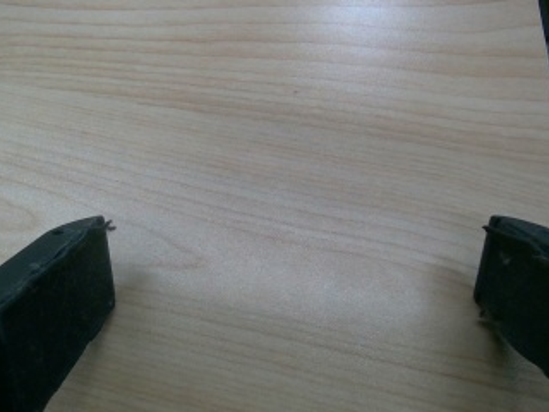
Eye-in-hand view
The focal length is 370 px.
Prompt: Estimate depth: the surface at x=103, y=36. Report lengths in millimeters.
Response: 147 mm.

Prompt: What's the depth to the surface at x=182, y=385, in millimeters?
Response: 95 mm.

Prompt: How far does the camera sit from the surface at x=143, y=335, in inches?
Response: 4 in.

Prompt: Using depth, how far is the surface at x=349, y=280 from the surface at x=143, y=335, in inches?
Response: 2 in.

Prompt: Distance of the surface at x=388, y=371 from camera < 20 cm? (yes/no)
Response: Yes.

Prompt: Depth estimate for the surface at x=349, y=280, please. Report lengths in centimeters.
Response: 11 cm.

